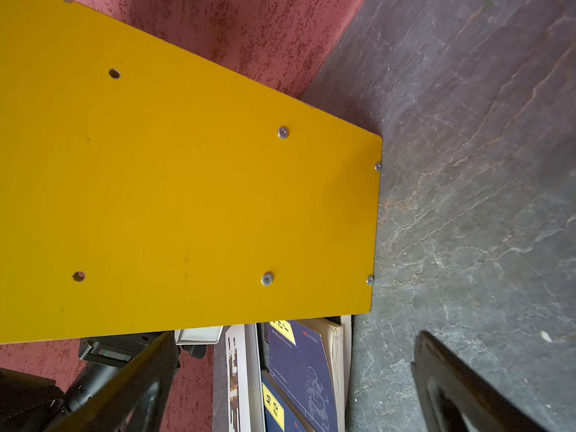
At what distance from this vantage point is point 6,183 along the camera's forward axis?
0.461ft

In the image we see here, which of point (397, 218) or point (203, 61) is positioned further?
point (397, 218)

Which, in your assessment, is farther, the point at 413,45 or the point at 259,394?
the point at 259,394

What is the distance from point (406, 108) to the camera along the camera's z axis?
0.904 ft

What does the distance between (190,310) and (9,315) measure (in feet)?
0.318

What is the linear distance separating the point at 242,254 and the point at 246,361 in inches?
14.29

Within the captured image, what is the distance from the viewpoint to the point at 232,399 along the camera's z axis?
541mm

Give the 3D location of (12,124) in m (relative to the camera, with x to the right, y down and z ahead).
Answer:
(-0.159, -0.050, 0.142)

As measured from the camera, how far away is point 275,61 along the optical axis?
0.460 meters

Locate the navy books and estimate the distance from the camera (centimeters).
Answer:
[304, 366], 32.9 centimeters

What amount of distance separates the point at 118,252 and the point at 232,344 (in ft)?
1.616

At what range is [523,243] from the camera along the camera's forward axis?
0.577 ft

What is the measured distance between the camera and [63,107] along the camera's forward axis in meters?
0.153

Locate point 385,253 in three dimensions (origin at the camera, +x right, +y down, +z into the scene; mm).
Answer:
(111, 40, 278)

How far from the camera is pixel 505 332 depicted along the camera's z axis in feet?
0.590

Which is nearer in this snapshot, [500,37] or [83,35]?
[83,35]

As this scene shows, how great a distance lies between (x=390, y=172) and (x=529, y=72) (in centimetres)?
13.3

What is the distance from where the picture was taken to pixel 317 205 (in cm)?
24.8
